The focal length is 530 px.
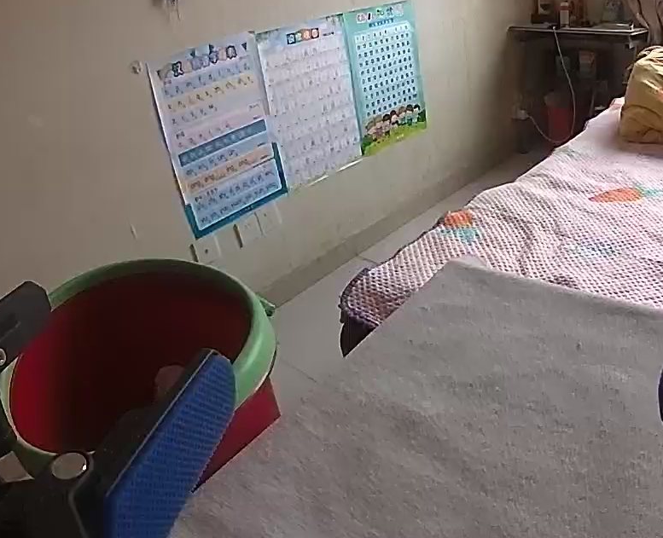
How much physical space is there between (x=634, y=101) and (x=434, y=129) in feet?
3.17

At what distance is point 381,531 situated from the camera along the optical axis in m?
0.27

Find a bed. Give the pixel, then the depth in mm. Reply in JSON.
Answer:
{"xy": [616, 210], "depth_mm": 1116}

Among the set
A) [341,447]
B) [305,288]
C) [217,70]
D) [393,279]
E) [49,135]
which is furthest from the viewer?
[305,288]

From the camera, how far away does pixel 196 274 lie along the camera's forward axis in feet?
1.50

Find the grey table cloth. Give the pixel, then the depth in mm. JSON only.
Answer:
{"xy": [488, 534], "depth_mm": 249}

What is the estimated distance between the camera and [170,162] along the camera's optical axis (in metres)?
1.51

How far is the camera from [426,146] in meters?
2.22

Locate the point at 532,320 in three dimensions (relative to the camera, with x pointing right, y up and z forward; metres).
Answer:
(0.155, -0.042, 0.387)

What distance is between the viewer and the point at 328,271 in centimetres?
203.9

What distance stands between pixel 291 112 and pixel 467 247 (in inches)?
36.05

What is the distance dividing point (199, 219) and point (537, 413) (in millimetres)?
1449

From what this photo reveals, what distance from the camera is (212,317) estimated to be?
17.98 inches

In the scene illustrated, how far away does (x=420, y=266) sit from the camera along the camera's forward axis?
105.1 centimetres

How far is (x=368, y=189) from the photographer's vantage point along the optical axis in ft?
6.79

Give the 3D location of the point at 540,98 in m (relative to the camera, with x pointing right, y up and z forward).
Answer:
(1.121, 0.929, 2.585)

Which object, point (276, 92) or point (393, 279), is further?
point (276, 92)

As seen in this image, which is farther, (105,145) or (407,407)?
(105,145)

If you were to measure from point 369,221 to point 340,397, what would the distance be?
1789 mm
